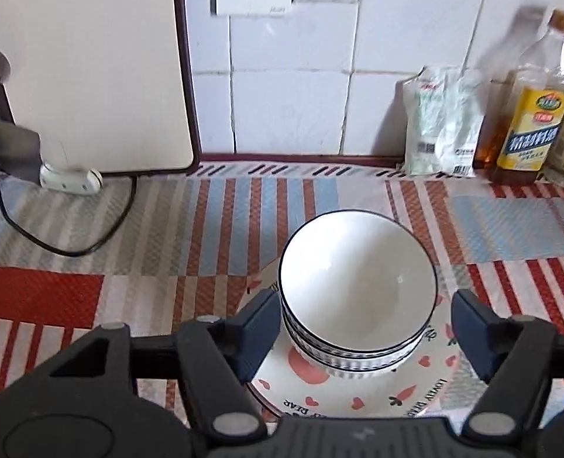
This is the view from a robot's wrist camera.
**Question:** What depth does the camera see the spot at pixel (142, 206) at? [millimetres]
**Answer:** 537 millimetres

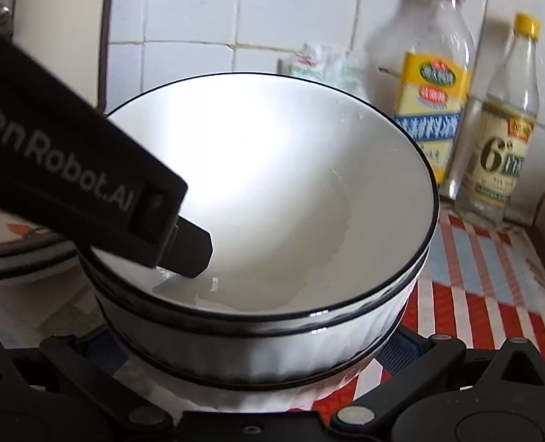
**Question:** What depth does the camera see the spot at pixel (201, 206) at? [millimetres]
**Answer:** 131 millimetres

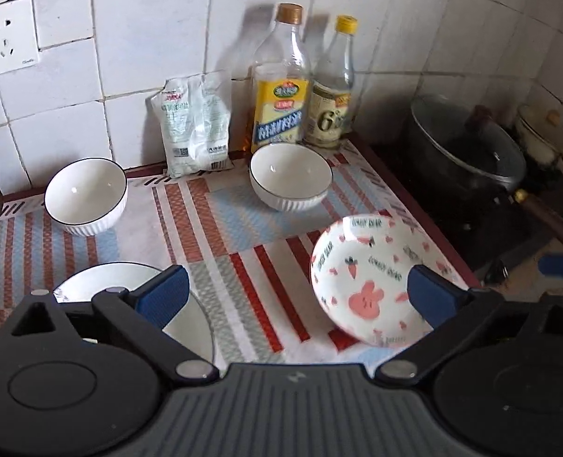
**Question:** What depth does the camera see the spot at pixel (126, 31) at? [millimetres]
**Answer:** 358 millimetres

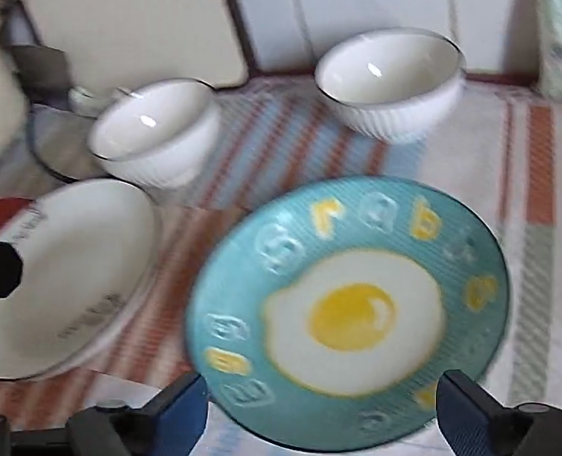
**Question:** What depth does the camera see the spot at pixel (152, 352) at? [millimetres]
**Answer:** 389 millimetres

